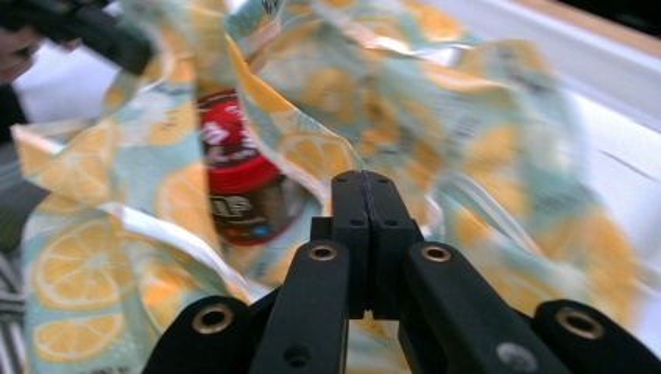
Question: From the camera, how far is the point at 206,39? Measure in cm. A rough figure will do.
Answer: around 19 cm

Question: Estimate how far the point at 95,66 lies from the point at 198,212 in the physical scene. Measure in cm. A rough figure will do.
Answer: around 30 cm

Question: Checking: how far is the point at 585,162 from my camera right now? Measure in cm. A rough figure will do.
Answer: around 25 cm

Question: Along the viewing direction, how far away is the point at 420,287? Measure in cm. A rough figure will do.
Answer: around 7 cm

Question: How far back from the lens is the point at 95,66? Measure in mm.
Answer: around 345 mm

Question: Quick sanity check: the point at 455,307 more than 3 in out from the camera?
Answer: no

